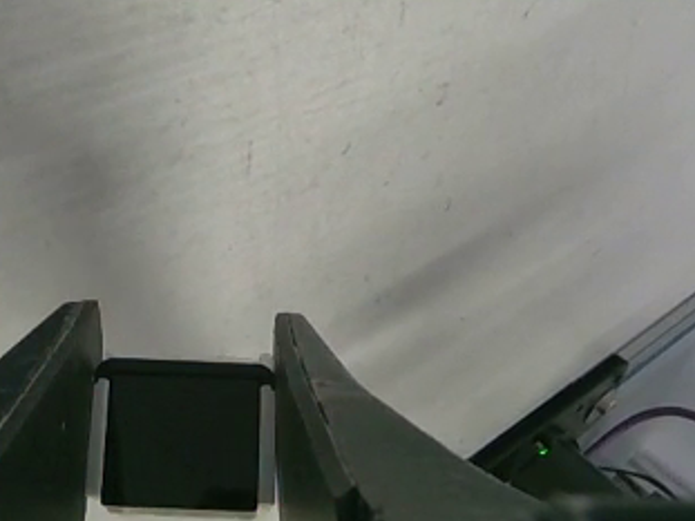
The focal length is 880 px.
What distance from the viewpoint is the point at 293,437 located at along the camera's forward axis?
0.343 ft

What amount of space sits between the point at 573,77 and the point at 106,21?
19.4 cm

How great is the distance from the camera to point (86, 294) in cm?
19.9

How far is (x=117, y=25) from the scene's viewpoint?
6.30 inches

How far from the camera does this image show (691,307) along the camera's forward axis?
25.51 inches

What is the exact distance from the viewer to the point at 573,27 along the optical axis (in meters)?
0.288

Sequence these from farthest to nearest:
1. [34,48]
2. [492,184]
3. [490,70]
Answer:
[492,184] > [490,70] > [34,48]

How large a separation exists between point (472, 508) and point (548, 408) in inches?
19.14

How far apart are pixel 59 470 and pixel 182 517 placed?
0.027 m

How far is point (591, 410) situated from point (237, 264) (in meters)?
0.410

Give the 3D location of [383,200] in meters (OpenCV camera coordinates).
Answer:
(0.010, -0.018, 0.268)

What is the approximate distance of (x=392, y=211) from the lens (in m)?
0.276

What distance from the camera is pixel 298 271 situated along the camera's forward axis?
0.852 feet

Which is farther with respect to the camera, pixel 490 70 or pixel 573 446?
pixel 573 446

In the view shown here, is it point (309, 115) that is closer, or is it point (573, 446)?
point (309, 115)

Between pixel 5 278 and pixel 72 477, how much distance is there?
7.1 cm

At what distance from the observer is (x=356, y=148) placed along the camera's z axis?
0.793ft

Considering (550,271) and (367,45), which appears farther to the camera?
(550,271)

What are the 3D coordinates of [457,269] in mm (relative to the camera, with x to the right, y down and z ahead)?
(40, 3, 338)

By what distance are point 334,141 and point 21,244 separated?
9.0 cm

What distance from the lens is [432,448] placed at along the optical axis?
3.61 inches

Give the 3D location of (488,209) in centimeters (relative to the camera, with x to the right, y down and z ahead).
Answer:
(4.9, -1.9, 32.5)

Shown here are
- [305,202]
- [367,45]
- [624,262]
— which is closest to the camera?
[367,45]
